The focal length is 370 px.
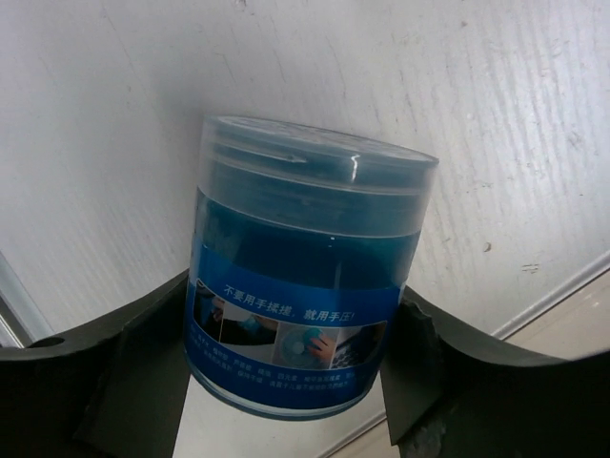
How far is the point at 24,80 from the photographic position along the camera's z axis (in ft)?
0.436

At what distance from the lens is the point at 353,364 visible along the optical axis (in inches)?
3.74

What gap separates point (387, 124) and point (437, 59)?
1.02 inches

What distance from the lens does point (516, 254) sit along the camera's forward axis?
144 mm

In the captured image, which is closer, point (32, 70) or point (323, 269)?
point (323, 269)

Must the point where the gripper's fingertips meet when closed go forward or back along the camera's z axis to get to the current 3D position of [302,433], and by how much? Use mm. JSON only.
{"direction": "forward", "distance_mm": 30}

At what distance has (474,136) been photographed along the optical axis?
131mm

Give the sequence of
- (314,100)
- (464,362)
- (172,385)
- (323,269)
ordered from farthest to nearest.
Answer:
(314,100) → (172,385) → (323,269) → (464,362)

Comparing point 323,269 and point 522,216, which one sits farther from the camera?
point 522,216

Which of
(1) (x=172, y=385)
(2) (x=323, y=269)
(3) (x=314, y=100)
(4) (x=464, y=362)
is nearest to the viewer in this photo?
(4) (x=464, y=362)

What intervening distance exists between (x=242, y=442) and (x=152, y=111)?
0.157 m

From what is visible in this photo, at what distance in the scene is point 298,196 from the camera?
0.079m

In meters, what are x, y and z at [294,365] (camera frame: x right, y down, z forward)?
(-0.002, 0.031, 0.089)

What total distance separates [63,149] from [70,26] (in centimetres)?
4.3

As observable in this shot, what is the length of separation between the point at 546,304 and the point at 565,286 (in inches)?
0.40

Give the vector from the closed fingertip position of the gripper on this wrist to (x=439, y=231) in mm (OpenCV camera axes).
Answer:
(58, -18, -7)

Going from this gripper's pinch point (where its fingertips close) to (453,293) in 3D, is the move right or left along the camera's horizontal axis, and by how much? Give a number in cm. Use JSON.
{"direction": "right", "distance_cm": 6.6}

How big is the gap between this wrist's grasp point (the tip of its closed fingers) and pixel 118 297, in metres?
0.076

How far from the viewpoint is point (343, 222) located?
3.18 inches

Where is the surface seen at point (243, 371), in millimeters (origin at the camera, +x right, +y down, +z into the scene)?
(-15, 33, 90)

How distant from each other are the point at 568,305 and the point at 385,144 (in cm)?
10.2

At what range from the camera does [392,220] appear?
0.278 ft

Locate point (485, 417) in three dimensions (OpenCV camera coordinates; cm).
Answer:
(2.9, 2.9, 5.9)

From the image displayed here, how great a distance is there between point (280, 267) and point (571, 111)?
117 mm

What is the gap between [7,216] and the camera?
150 mm

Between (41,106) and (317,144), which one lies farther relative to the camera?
(41,106)

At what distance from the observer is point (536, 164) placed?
133mm
